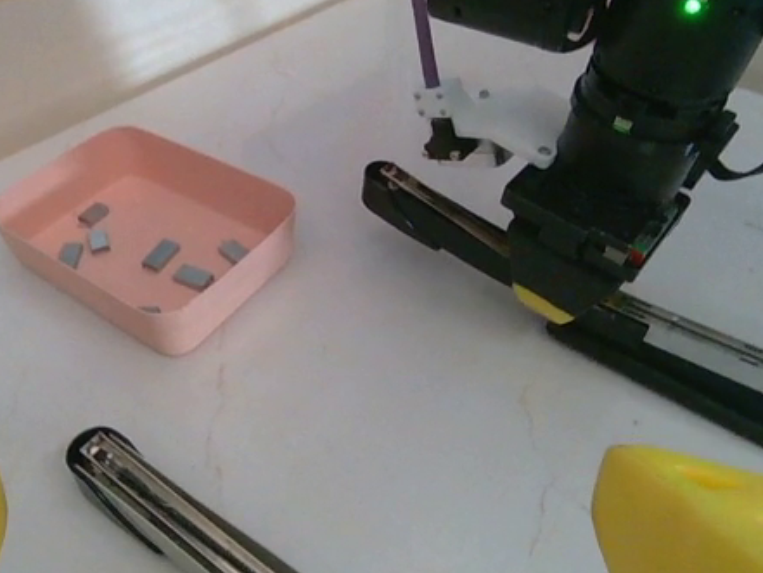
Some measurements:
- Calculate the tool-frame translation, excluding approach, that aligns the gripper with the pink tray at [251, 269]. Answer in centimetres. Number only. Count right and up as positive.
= [-2.5, -12.8]
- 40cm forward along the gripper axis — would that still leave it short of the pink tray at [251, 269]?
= No.
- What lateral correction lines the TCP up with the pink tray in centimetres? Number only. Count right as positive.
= -2.5
